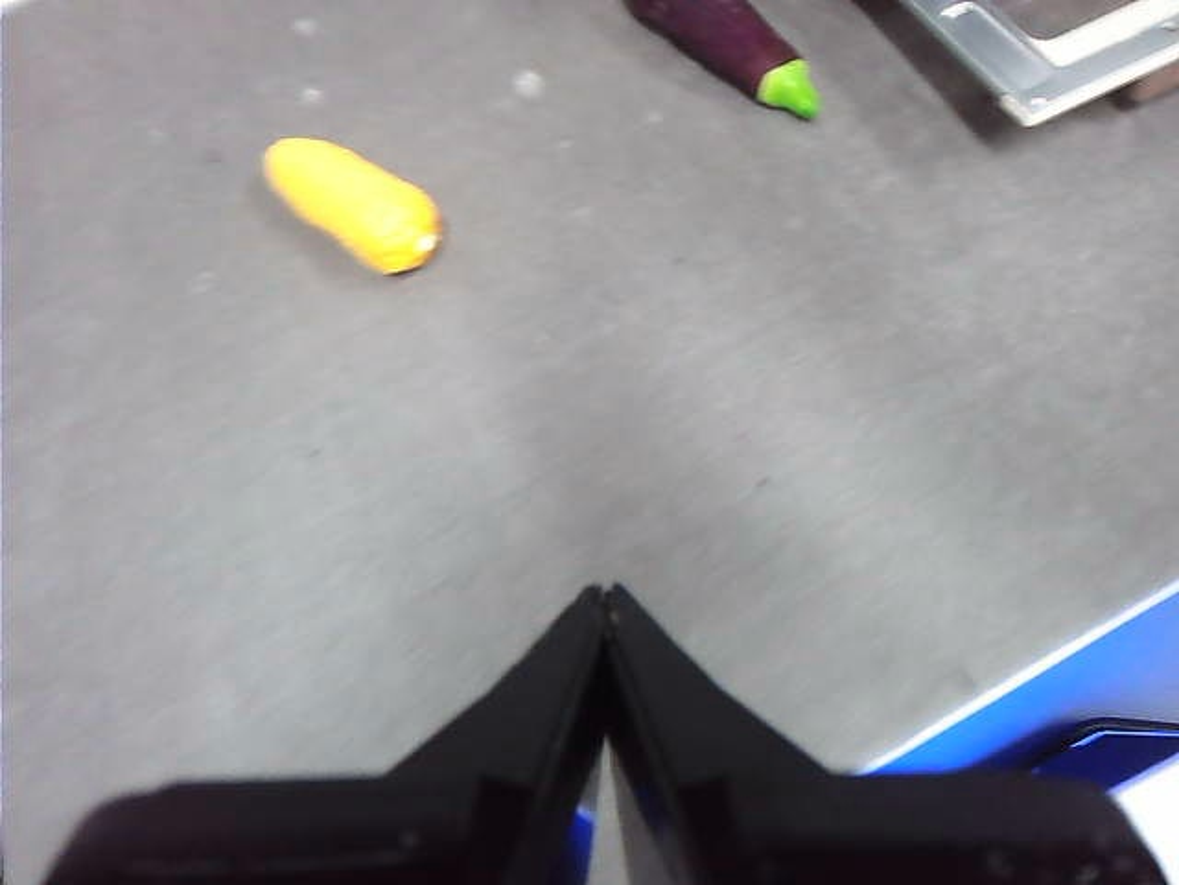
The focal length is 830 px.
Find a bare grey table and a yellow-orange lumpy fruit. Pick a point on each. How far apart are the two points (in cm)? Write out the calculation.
Bare grey table: pixel (553, 406), depth ≈ 42.4 cm
Yellow-orange lumpy fruit: pixel (352, 205), depth ≈ 45.5 cm
Offset across the image ≈ 15.6 cm
Depth offset = 45.5 - 42.4 = 3.1 cm
Total distance = √(offset across the image² + depth offset²) = √(15.6² + 3.1²) = 15.9 cm
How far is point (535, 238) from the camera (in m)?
0.47
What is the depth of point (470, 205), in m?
0.49
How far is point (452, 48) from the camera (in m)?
0.55
